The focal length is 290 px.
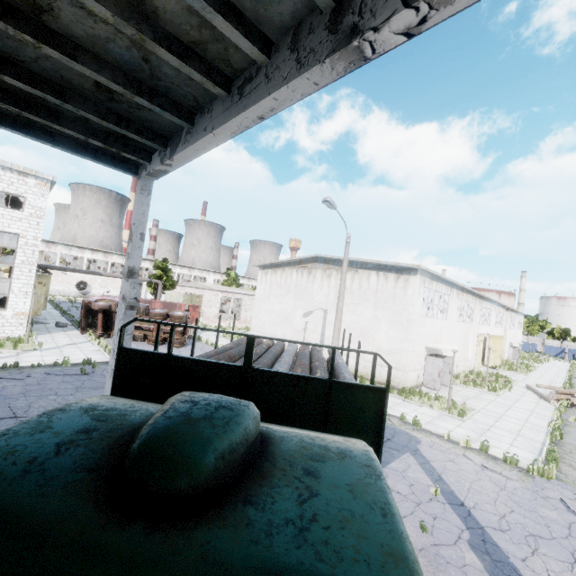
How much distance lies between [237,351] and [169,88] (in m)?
5.12

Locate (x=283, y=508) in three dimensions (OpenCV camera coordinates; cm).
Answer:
(-3, 121, 159)

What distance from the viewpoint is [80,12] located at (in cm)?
385

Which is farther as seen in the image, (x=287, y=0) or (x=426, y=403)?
(x=426, y=403)

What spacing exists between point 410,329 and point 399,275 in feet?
12.0

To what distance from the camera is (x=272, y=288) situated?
2847 centimetres

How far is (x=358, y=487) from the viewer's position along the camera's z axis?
6.06 feet

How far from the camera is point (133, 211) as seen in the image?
7832 millimetres

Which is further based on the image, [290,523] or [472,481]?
[472,481]

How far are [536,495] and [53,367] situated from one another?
20195 millimetres

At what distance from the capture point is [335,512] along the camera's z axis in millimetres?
1604

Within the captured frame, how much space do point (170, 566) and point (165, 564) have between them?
3 centimetres

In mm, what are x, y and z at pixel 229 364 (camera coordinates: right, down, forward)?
(-702, 917, 3432)

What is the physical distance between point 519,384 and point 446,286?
12693 millimetres

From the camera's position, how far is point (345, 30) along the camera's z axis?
3.10 metres

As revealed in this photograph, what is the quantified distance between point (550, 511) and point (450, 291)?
17.7 m

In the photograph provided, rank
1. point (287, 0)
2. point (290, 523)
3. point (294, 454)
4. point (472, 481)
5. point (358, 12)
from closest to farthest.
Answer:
point (290, 523) < point (294, 454) < point (358, 12) < point (287, 0) < point (472, 481)

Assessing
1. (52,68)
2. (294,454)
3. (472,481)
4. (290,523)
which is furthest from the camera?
(472,481)

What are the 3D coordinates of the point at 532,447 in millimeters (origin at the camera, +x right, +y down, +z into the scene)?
(10380, 6786, 12234)

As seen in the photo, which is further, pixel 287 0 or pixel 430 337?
pixel 430 337

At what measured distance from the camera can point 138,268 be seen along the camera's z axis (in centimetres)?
773

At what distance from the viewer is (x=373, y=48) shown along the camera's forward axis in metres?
3.04

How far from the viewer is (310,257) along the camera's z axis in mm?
24953
